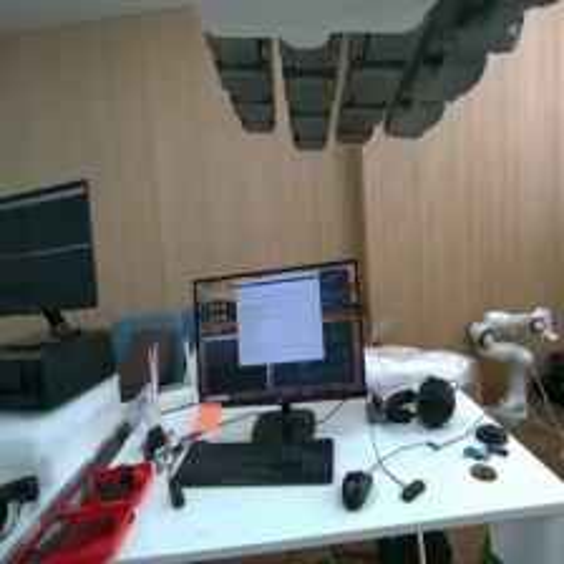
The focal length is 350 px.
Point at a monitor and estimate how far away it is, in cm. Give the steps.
Position in the image: (280, 338)
Edges: (200, 357), (360, 347)
Apparent size = sqrt((360 - 200)^2 + (357 - 347)^2) = 160 px
True size: about 51.9 cm
Distance = focal length * true size / apparent size = 350 * 51.9 / 160 = 113.5 cm
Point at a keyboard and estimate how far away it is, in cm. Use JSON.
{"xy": [255, 464], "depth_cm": 95.1}
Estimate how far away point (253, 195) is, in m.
2.747
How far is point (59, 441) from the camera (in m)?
1.039
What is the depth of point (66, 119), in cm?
276.9
